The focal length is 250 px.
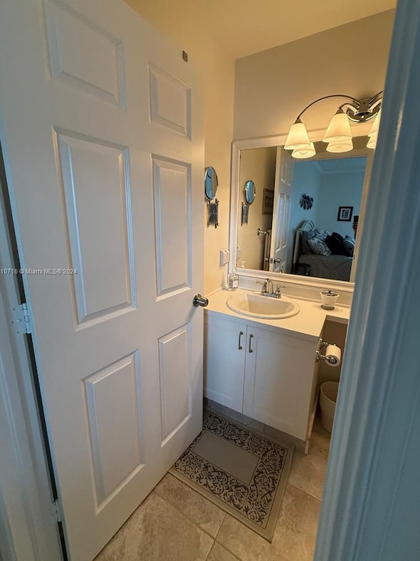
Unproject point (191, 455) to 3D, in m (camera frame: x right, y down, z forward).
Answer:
(-0.11, 1.01, 1.48)

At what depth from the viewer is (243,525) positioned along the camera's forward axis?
1155mm

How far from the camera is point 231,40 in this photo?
1480 millimetres

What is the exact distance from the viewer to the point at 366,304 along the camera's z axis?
36 centimetres

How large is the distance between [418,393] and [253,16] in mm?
1866

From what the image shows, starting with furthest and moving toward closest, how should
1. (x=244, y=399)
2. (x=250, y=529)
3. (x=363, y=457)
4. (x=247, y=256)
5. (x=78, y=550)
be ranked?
(x=247, y=256) > (x=244, y=399) > (x=250, y=529) > (x=78, y=550) > (x=363, y=457)

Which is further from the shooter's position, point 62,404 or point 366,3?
point 366,3

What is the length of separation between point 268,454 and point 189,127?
1.80m

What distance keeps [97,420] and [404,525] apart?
898mm

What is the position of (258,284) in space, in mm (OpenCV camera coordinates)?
(385, 28, 1955)

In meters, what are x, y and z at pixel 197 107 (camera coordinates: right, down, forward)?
(-0.06, -0.80, 1.12)

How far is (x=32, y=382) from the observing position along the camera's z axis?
760mm

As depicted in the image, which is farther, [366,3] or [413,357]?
[366,3]

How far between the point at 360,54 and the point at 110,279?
180cm

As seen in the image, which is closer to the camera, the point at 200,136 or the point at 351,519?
the point at 351,519

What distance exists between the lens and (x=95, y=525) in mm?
997

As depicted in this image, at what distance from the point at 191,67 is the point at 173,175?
0.49 metres

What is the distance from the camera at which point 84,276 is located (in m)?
0.80

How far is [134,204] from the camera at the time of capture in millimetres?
906

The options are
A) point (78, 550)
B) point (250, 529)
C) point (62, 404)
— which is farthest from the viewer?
point (250, 529)

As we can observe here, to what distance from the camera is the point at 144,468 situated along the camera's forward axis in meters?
1.19

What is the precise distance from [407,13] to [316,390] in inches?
73.0

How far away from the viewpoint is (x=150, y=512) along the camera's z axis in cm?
119
